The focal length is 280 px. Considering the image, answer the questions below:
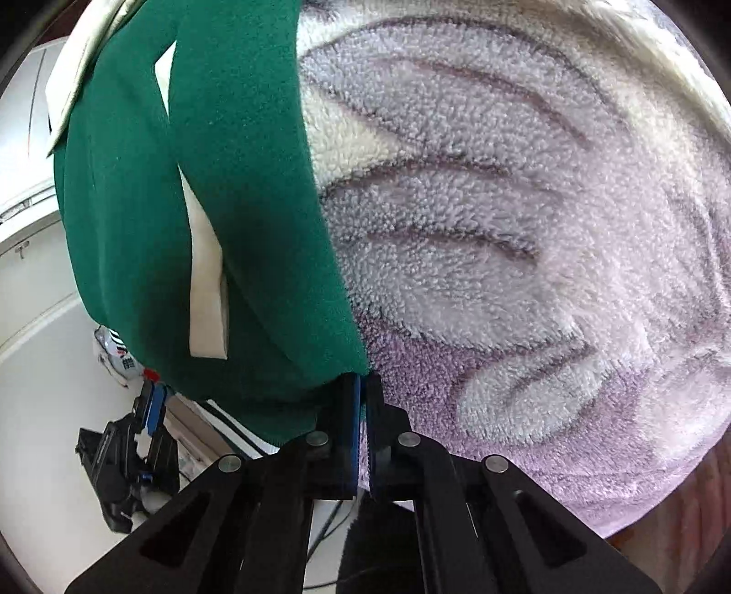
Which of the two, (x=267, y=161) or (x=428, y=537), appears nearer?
(x=428, y=537)

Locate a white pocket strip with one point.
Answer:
[208, 292]

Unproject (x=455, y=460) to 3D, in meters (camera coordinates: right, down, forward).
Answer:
(0.025, 0.042, 0.065)

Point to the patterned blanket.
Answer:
(525, 251)

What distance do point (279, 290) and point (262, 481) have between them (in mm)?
63

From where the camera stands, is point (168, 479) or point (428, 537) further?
point (168, 479)

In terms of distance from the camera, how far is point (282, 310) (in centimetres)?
10.0

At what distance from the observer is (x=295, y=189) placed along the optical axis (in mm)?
82

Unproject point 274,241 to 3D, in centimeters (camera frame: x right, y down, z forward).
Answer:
(-2.9, -2.1, 8.9)

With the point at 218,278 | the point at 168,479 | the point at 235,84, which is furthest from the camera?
the point at 168,479

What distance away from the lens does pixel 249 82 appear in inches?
2.50

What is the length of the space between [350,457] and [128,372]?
1.464 m

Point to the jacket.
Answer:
(136, 205)

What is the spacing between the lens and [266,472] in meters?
0.062

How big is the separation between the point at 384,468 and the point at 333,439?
18 mm

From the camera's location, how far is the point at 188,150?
0.248ft

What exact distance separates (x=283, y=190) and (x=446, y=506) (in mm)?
97

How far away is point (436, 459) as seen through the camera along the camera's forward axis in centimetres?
6.4

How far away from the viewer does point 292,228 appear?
87mm

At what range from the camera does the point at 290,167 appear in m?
0.079
